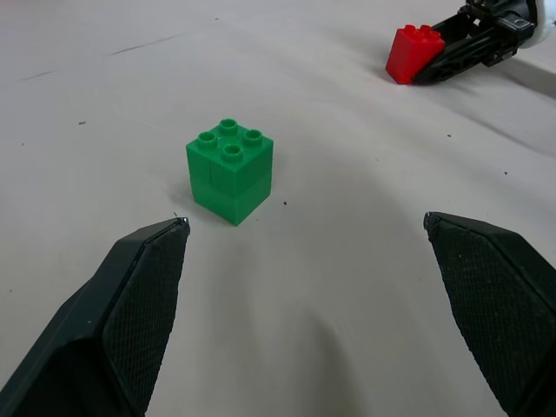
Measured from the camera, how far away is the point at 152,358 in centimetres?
7.3

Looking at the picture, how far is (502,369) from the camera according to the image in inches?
2.68

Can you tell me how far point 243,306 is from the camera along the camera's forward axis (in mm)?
150

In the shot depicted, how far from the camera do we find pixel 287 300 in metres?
0.154

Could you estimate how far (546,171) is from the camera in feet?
0.770

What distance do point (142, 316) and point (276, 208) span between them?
132 millimetres

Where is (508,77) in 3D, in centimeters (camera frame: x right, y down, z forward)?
(22.5, -13.0, 33.0)

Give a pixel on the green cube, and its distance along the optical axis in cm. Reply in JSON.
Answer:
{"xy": [230, 169], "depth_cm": 15.6}

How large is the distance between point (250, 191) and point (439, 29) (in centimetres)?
24.9

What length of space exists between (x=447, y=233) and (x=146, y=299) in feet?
0.249

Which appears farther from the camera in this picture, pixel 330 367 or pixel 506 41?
pixel 506 41

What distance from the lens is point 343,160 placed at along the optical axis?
0.227 metres

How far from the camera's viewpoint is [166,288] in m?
0.082

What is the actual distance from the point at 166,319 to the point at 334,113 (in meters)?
0.218

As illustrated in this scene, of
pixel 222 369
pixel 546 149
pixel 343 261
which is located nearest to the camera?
pixel 222 369

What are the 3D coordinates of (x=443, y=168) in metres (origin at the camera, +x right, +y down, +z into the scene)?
(0.111, -0.028, 0.230)

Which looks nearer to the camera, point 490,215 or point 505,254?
point 505,254

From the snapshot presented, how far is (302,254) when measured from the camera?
0.571 feet
